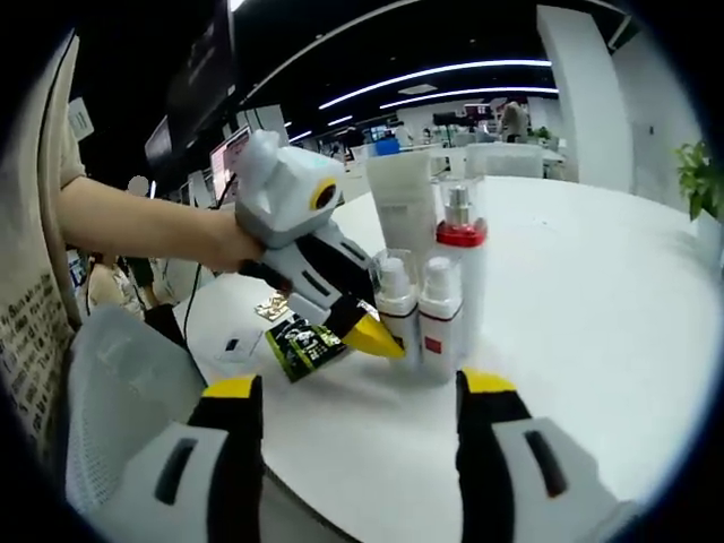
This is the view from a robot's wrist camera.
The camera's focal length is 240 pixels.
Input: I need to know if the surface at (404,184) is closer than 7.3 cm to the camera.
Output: no
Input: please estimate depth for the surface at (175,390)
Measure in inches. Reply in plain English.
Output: Relative to the camera, the surface at (175,390) sits at a depth of 8.0 in.
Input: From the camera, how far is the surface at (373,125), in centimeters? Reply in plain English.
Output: The surface at (373,125) sits 492.6 cm from the camera.
